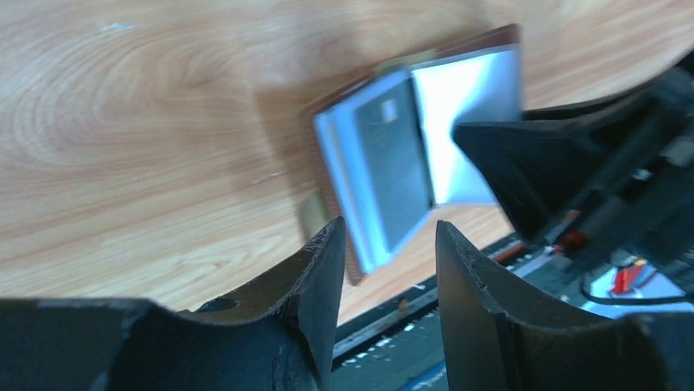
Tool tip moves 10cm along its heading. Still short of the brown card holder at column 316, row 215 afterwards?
no
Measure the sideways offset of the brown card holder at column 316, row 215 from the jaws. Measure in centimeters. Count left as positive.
4.3
